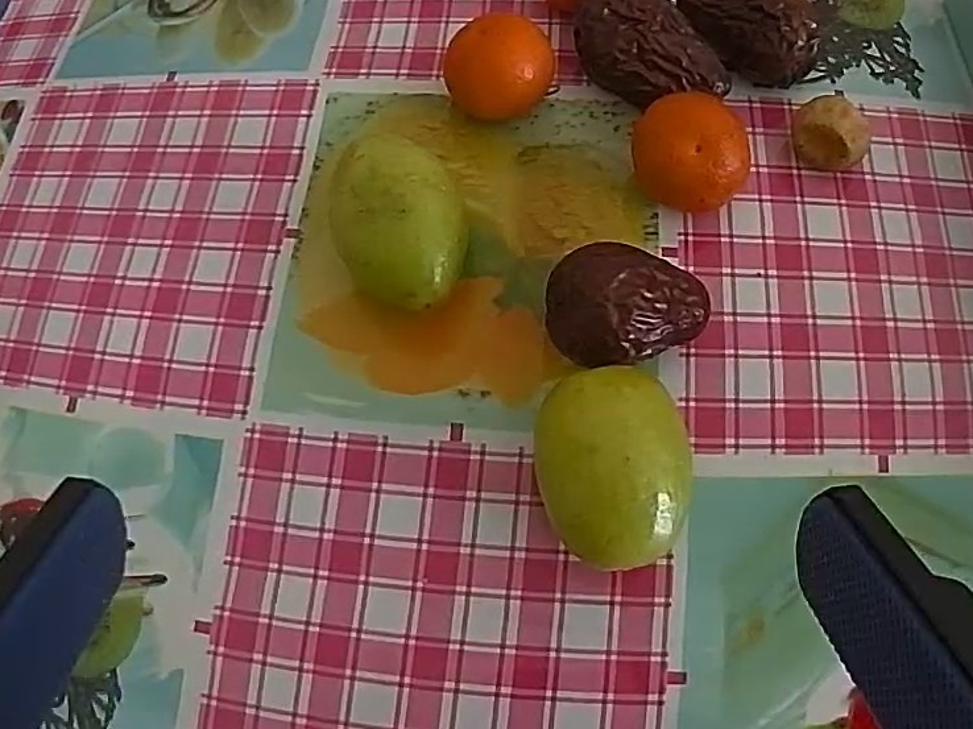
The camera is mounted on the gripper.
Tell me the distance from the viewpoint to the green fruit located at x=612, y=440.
18 cm
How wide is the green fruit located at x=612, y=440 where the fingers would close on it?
4 cm
